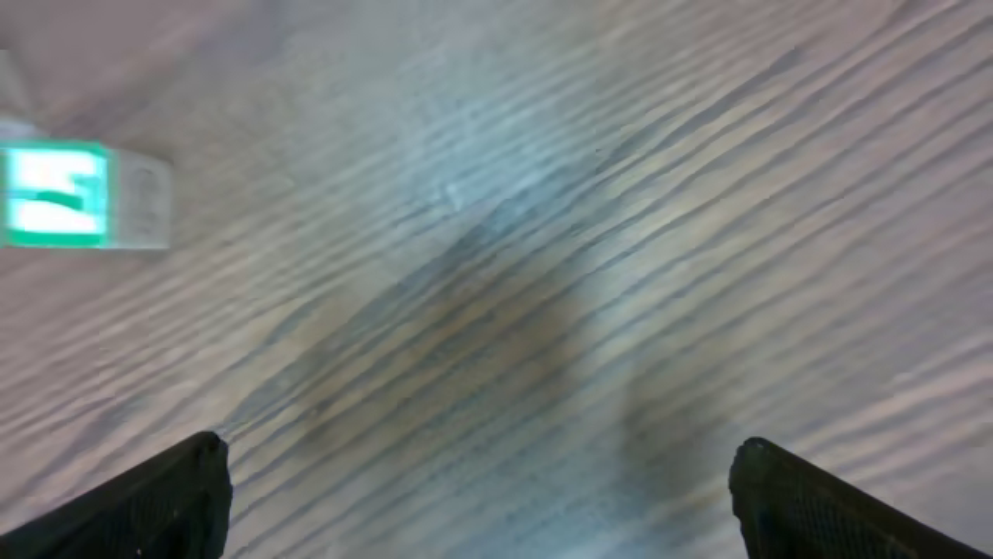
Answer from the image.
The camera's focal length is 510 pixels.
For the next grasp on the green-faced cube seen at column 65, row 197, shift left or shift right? Left, no doubt.
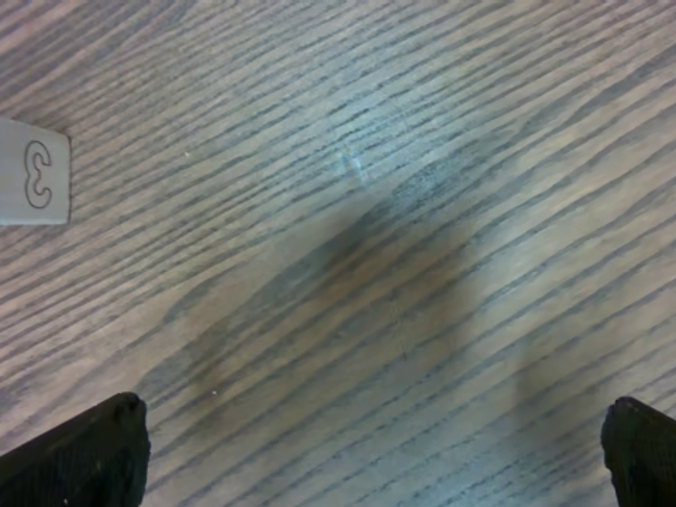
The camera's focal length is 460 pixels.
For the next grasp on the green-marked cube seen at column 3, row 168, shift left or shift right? Left, no doubt.
